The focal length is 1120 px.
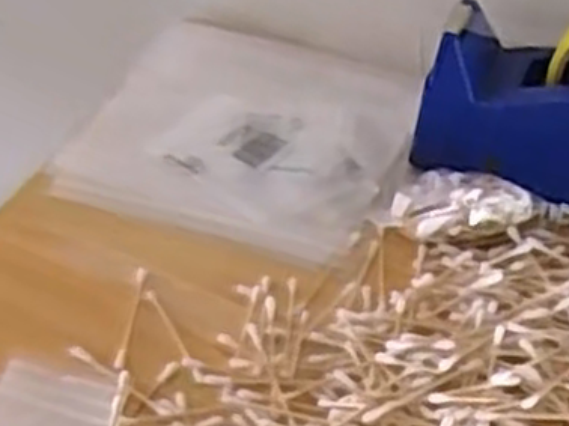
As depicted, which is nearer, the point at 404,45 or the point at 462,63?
the point at 462,63

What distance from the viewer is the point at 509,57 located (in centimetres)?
68.1

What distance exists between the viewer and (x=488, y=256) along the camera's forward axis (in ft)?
2.08

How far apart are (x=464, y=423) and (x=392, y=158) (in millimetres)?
212

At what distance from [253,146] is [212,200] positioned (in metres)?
0.05

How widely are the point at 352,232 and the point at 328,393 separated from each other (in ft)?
0.39

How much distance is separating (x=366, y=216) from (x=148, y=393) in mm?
176

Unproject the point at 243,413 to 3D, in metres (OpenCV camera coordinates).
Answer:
(-0.022, 0.104, 0.580)

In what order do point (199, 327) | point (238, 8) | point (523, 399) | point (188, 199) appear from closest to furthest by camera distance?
point (523, 399) < point (199, 327) < point (188, 199) < point (238, 8)

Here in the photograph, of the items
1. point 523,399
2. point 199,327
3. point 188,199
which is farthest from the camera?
point 188,199

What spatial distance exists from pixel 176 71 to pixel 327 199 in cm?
16.0

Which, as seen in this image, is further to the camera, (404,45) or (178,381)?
(404,45)

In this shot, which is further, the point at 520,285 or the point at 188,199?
the point at 188,199

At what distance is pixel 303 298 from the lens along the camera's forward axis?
633 mm

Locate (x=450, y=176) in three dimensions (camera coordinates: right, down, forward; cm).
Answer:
(9.7, -2.1, 64.6)

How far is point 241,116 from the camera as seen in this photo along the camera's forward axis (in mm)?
744

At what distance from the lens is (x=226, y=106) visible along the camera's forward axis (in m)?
0.75

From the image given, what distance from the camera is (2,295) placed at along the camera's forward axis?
64.8cm

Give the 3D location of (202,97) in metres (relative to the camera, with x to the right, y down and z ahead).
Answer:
(-0.055, -0.077, 0.757)

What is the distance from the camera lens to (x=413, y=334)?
58.6 cm

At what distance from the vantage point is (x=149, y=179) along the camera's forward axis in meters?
0.71

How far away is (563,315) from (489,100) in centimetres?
13.9

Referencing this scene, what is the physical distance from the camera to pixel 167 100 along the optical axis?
75.4 centimetres
